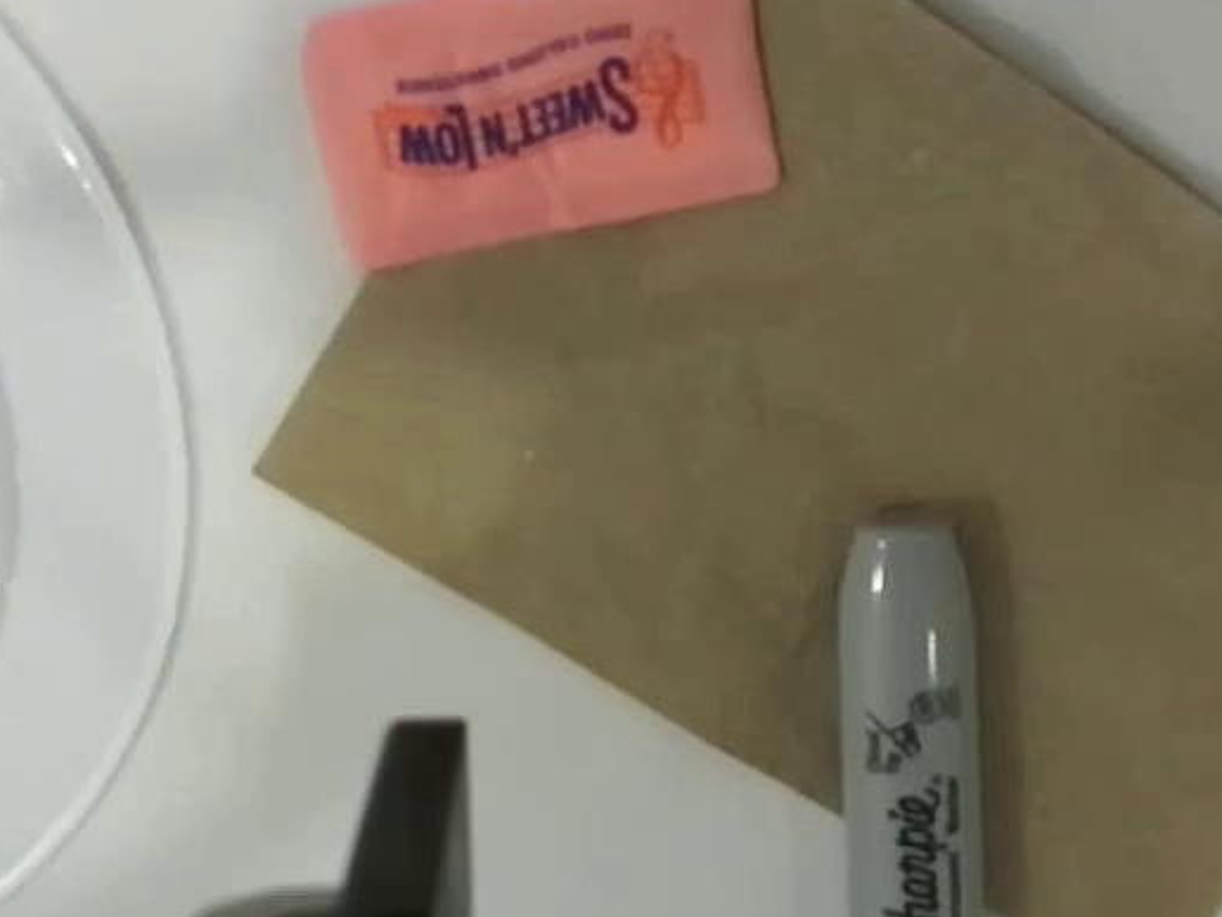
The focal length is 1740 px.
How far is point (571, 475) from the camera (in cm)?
25.6
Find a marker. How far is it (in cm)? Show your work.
Location: (903, 603)
Edges: (849, 846), (982, 843)
Size in the image = sqrt((982 - 849)^2 + (846 - 843)^2) = 133 px
Real size ≈ 2.0 cm
Depth = focal length * real size / size in the image = 1740 * 2.0 / 133 = 26.2 cm
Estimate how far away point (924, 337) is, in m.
0.25
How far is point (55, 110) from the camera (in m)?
0.24
